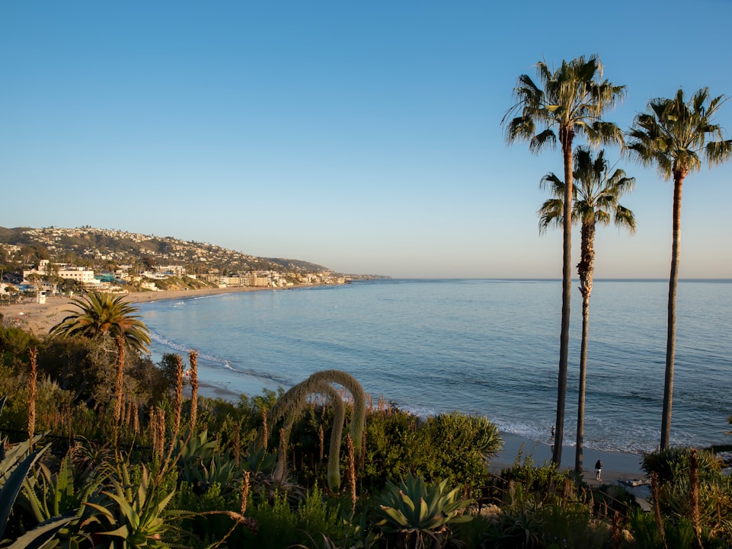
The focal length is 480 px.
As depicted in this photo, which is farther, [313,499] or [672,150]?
[672,150]

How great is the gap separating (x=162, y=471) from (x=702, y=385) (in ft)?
120

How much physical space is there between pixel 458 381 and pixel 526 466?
26.0 m

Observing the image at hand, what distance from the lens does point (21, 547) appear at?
2040 mm

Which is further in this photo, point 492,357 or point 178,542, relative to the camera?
point 492,357

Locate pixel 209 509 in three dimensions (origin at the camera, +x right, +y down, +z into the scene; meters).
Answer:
(-1.15, 1.72, 3.49)

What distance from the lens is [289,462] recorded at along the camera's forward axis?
785 cm

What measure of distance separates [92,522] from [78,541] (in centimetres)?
21

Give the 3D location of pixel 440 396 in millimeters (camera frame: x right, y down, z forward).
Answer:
(4534, 7406, 28838)

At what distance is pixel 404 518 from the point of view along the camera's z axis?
12.7 feet

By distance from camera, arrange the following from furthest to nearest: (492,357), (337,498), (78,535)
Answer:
1. (492,357)
2. (337,498)
3. (78,535)

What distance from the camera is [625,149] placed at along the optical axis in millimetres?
14412

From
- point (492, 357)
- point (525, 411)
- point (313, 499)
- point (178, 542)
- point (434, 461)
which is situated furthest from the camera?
point (492, 357)

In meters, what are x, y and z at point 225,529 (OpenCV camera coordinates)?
(-0.97, 1.75, 3.28)

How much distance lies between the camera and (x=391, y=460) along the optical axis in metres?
8.17

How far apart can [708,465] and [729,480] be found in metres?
2.03

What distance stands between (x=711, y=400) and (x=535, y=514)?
29353mm

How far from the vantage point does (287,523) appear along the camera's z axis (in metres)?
3.39

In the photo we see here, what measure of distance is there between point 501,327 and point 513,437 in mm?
44717

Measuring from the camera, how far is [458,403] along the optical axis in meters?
27.1

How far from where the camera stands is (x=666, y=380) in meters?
13.6

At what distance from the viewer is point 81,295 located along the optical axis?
52.3ft

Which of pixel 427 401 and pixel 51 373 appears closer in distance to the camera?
pixel 51 373
